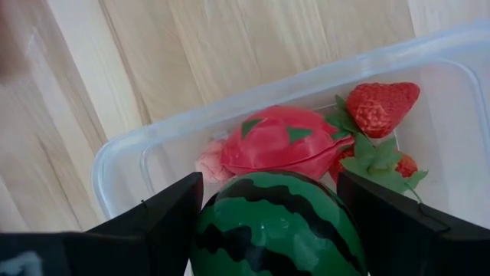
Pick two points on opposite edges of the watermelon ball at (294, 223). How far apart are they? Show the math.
Actual size ≈ 4.9 cm
Edge pixels: (197, 223), (353, 223)
Size in pixels = 353 - 197 = 156 px
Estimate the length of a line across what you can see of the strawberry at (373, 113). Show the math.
Actual size ≈ 3.0 cm
Edge pixels: (373, 83), (374, 137)
Size in pixels = √((374 - 373)² + (137 - 83)²) = 54 px
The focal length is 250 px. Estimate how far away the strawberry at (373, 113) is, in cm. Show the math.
Distance = focal length · actual size / size in pixels = 250 · 3.0 / 54 = 13.9 cm
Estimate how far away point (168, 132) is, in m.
0.20
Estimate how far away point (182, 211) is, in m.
0.08
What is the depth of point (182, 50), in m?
0.18
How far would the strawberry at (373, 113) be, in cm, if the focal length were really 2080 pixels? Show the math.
Distance = focal length · actual size / size in pixels = 2080 · 3.0 / 54 = 115.6 cm
